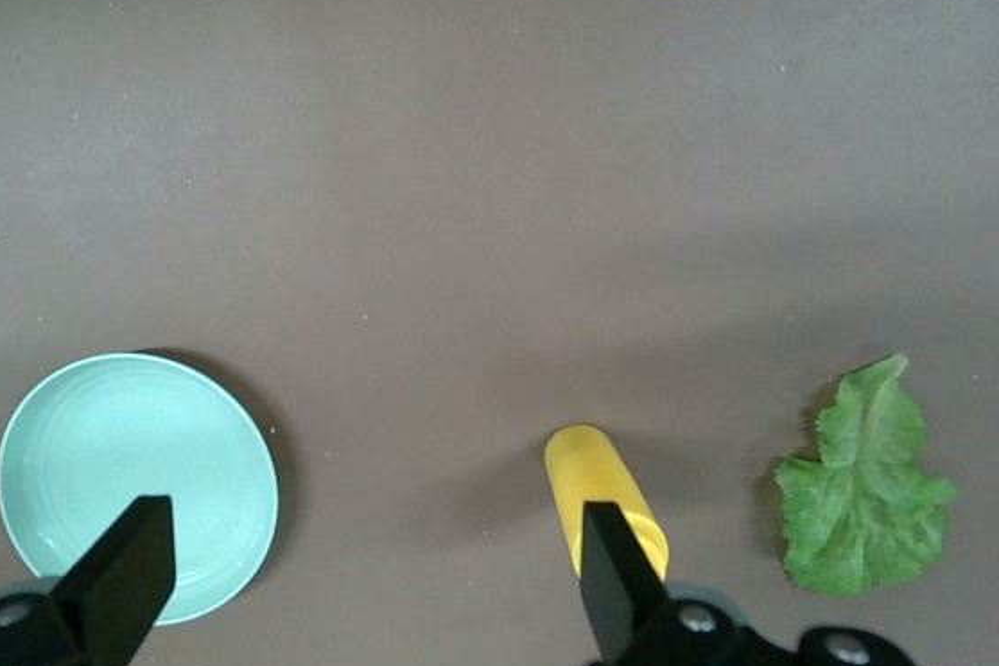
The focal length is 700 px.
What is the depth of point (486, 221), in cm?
46.6
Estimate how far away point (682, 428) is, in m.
0.477
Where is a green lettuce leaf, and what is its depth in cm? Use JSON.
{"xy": [863, 485], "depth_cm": 46.3}
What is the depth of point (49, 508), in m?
0.496
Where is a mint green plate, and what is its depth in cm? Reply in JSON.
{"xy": [138, 458], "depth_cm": 49.3}
